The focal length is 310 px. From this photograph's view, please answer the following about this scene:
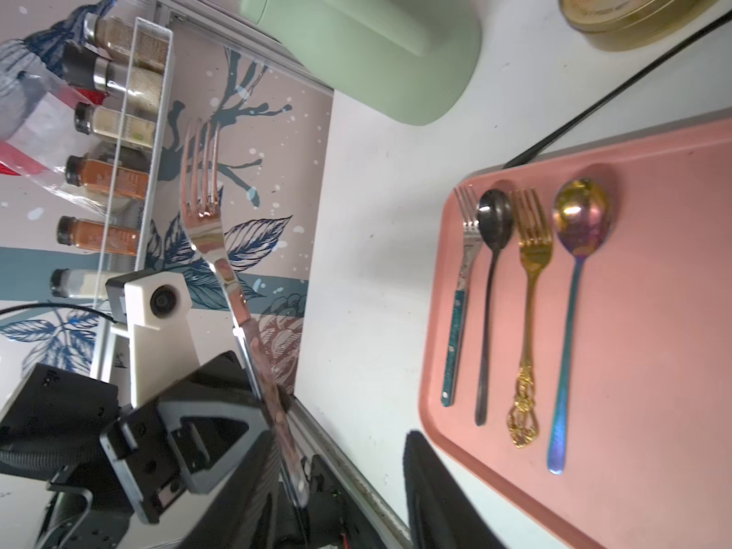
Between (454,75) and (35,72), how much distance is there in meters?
0.619

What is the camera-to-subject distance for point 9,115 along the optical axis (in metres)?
0.408

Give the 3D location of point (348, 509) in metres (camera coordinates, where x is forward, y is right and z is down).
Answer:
(0.427, -0.026, 0.303)

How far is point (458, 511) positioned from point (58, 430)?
260mm

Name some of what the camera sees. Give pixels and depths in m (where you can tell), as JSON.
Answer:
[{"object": "silver fork", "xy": [206, 228]}, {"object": "teal-handled fork", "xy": [460, 304], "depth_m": 0.328}]

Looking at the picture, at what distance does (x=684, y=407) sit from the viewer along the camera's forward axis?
203mm

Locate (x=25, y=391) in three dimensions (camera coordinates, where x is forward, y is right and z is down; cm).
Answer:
(18.0, -22.0, 7.1)

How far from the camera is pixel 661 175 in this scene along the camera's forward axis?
22.4cm

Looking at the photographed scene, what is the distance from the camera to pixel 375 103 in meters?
0.365

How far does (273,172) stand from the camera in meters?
0.680

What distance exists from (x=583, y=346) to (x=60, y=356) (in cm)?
72.7

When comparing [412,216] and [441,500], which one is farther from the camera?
[412,216]

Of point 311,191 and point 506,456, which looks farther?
point 311,191

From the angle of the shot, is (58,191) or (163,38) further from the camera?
(163,38)

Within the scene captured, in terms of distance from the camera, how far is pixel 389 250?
45.0 cm

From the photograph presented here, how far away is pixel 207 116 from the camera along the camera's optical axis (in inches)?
23.67

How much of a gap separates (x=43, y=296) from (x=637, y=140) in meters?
0.770

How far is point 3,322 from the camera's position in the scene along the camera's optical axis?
44.1cm
